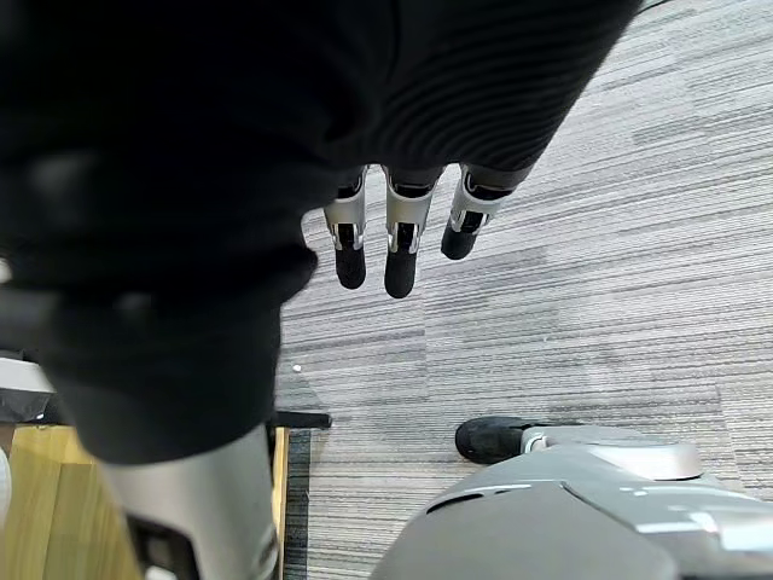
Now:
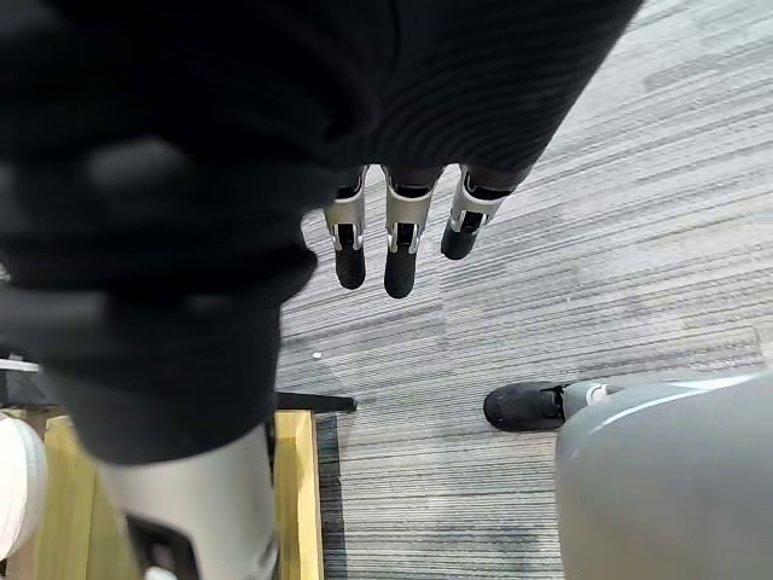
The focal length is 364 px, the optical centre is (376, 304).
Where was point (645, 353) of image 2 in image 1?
[612, 400]
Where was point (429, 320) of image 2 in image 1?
[410, 345]
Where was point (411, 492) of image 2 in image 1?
[377, 514]
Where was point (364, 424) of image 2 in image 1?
[337, 442]
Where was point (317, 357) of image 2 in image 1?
[296, 369]
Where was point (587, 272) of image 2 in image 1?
[565, 315]
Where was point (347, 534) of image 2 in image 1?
[309, 550]
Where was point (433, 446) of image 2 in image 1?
[403, 470]
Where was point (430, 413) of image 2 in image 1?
[403, 438]
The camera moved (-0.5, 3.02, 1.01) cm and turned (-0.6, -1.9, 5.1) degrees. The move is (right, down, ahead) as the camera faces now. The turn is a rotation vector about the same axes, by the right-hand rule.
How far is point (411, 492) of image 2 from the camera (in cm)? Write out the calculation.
Same point in image 1: (377, 514)
Lens distortion: small
With the camera's turn undone = (377, 514) rotated by (0.6, 1.9, -5.1) degrees = (407, 508)
Parallax in y = 508 − 492 = 16 px
Pixels from centre = 508 − 304 = 204 px
Depth = (focal length × move down − pixels from centre × move ahead) / parallax = (364 × 3.02 − 204 × 1.01) / 16 = (1099.28 − 206.04) / 16 = 893.24 / 16 = 55.8 cm
